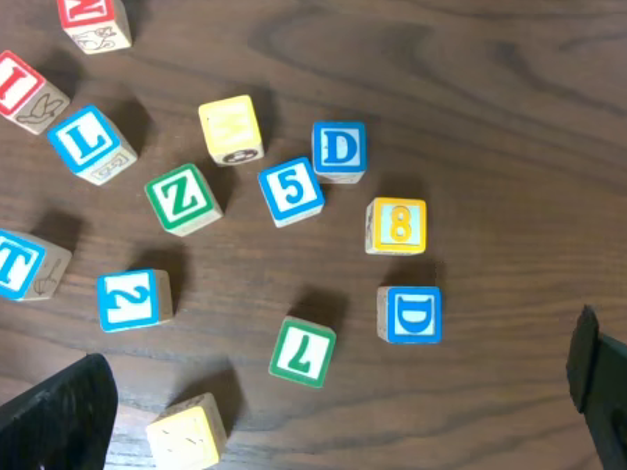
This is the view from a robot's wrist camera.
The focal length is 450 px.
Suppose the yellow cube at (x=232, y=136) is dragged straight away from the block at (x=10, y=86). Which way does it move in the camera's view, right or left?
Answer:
right
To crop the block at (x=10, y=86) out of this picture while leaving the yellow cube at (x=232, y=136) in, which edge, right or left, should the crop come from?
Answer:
left
